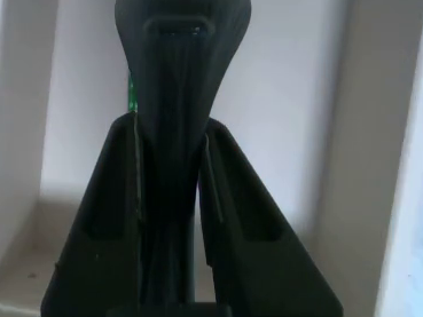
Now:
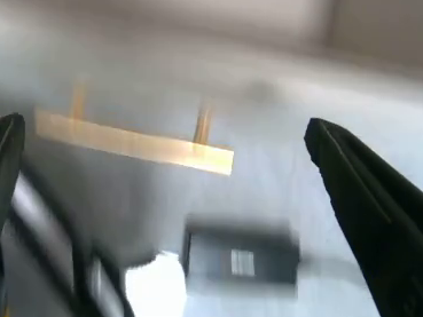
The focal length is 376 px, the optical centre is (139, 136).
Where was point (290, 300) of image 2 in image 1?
out of view
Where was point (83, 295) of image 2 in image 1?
out of view
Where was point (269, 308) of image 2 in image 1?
out of view
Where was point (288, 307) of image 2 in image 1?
out of view
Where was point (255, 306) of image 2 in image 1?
out of view
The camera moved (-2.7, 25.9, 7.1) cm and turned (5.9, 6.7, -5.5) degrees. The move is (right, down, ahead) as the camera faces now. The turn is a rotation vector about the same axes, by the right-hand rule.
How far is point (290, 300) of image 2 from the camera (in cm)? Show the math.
Same point in image 1: out of view, so can't triangulate
Depth ≈ 75.2 cm
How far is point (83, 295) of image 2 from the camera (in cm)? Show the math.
Same point in image 1: out of view, so can't triangulate
Depth ≈ 48.9 cm
